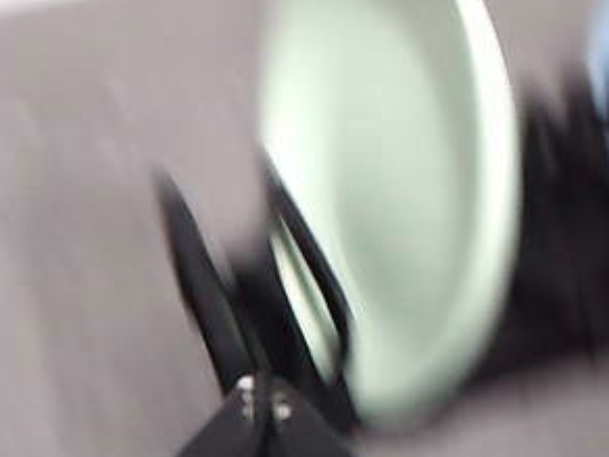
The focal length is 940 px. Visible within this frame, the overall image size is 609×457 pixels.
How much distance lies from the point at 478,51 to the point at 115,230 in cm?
29.0

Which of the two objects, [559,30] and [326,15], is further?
[559,30]

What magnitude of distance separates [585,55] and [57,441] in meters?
0.436

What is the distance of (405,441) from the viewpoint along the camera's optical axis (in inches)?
16.67

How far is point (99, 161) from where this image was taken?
60.8 centimetres

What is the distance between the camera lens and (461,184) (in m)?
0.370

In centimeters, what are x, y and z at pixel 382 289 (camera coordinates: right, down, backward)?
(3.5, 2.7, -42.9)

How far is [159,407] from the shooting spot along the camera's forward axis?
0.447m

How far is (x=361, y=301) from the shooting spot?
1.430ft

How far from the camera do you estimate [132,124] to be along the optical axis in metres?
0.637

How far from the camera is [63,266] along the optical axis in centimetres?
53.1

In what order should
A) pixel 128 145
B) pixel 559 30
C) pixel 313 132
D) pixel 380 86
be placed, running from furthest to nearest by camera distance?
pixel 559 30 → pixel 128 145 → pixel 313 132 → pixel 380 86

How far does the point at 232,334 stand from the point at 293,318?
77 mm

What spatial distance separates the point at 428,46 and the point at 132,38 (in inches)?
15.53

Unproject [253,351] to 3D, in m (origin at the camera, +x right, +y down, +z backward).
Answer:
(-0.024, 0.059, -0.449)

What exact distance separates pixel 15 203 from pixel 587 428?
35.6 centimetres

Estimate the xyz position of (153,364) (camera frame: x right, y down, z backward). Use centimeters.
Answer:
(-7.5, 6.8, -46.9)

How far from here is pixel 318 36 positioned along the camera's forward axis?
448mm

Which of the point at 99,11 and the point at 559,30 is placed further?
the point at 99,11

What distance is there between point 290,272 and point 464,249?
12.9 centimetres

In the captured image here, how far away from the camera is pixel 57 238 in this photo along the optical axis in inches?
21.64

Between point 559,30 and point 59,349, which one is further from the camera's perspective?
point 559,30

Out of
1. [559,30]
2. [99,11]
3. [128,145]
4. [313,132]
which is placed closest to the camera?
[313,132]
